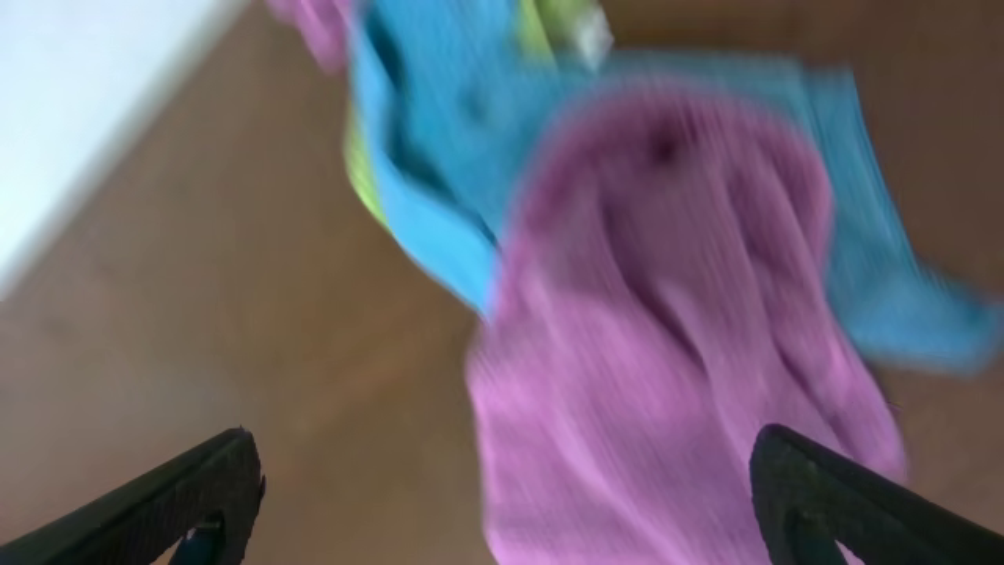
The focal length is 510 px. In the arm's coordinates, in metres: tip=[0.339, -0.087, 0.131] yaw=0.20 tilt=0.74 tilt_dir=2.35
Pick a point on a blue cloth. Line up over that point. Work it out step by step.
Blue cloth: at (458, 101)
Spot straight below the gripper: (619, 420)
Gap right in the picture ≈ -0.067 m
Gap up in the picture ≈ 0.137 m
Picture right, in the arm's axes = (cos(yaw), sin(yaw)) = (cos(0.20), sin(0.20)) = (0.980, 0.199)
Picture up, in the arm's axes = (-sin(yaw), cos(yaw)) = (-0.199, 0.980)
Move = gap right · picture right + gap up · picture up = -0.067 · (0.980, 0.199) + 0.137 · (-0.199, 0.980) = (-0.093, 0.121) m
New position = tip + move = (0.339, -0.087) + (-0.093, 0.121) = (0.246, 0.034) m
Distance to move = √((-0.093)² + 0.121²) = 0.153 m
Already lined up (within 0.02 m)? 0.153 ≥ 0.02, so no
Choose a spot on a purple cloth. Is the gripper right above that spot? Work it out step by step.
Purple cloth: at (664, 344)
Spot straight below the gripper: (619, 420)
Gap right in the picture ≈ 0.018 m
Gap up in the picture ≈ 0.027 m
Picture right, in the arm's axes = (cos(yaw), sin(yaw)) = (cos(0.20), sin(0.20)) = (0.980, 0.199)
Picture up, in the arm's axes = (-sin(yaw), cos(yaw)) = (-0.199, 0.980)
Move = gap right · picture right + gap up · picture up = 0.018 · (0.980, 0.199) + 0.027 · (-0.199, 0.980) = (0.012, 0.030) m
New position = tip + move = (0.339, -0.087) + (0.012, 0.030) = (0.351, -0.057) m
Distance to move = √(0.012² + 0.030²) = 0.032 m
Lined up (within 0.02 m)? 0.032 ≥ 0.02, so no
